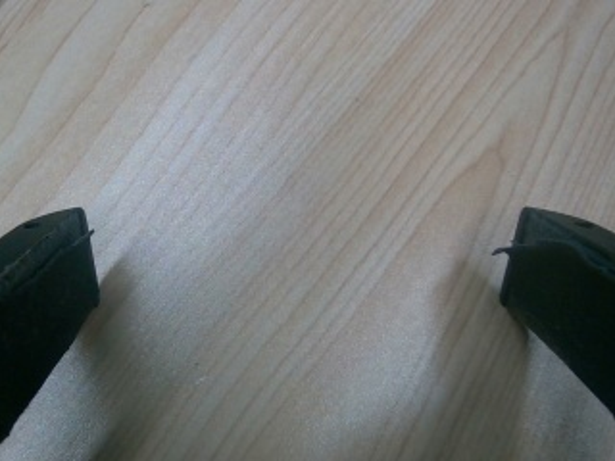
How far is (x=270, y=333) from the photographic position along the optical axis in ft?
0.299

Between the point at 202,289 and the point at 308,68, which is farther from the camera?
the point at 308,68

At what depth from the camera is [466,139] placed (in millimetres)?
116

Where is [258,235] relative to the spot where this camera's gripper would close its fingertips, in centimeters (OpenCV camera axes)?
(-1.1, -0.1, -1.2)

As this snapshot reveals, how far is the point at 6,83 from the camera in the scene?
111 mm

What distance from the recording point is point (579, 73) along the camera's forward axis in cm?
12.9

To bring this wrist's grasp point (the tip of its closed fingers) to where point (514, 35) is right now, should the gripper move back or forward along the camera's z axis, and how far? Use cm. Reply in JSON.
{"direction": "forward", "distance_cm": 2.1}

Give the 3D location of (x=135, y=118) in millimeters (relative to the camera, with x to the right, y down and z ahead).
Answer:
(-47, -31, 110)

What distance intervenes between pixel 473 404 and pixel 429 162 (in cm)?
5.8

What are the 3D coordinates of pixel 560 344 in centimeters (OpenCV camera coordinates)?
(4.4, 2.0, 7.7)

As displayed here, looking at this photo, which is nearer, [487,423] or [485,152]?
[487,423]

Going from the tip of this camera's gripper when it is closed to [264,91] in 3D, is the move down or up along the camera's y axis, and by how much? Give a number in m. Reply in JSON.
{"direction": "up", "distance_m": 0.041}

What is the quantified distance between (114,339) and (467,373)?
7.6 centimetres

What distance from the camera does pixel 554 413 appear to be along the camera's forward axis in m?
0.091

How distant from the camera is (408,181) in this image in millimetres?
109

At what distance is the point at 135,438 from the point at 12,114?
9.1 cm

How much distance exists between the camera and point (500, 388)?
0.091 metres

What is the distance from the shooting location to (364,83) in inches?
4.75

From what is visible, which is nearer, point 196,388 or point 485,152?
point 196,388

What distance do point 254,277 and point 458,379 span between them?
4.9 centimetres

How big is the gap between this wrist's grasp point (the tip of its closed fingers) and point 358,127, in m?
0.033

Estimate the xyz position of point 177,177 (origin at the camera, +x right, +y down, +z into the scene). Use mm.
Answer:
(-33, -13, 104)

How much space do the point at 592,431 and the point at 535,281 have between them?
0.120 feet

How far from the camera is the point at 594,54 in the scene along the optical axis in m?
0.132

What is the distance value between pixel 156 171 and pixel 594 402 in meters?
0.111
